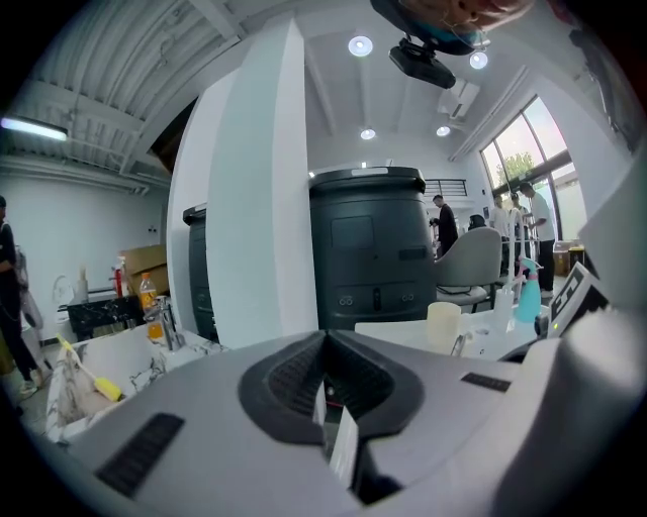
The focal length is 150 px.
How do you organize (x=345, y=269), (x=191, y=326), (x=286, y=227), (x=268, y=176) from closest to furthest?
(x=268, y=176) → (x=286, y=227) → (x=345, y=269) → (x=191, y=326)

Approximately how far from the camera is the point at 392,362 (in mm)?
64

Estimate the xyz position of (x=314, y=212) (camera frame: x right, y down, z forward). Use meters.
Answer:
(-0.039, -0.175, 0.572)

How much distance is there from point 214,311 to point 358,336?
0.40 m

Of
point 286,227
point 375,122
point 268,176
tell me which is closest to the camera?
point 268,176

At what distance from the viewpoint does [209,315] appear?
2.187 feet

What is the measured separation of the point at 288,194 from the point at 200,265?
0.68m

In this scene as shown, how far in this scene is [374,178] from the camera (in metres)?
0.48

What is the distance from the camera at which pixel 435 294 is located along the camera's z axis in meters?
0.54

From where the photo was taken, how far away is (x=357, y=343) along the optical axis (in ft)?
0.28

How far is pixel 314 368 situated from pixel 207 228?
1.334ft

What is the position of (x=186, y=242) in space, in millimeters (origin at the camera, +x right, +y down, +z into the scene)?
(-901, -98, 792)

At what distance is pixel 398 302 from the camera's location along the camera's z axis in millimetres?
518

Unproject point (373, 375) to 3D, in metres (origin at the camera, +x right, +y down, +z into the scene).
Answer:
(0.024, 0.059, 0.064)

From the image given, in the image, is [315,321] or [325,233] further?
[325,233]

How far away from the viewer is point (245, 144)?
0.29m

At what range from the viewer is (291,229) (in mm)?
359

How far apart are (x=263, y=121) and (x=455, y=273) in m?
0.92

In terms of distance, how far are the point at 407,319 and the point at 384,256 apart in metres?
0.26

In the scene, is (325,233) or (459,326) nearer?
(459,326)

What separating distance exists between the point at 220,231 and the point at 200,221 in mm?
571

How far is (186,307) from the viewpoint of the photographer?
2.443ft

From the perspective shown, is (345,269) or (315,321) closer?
(315,321)
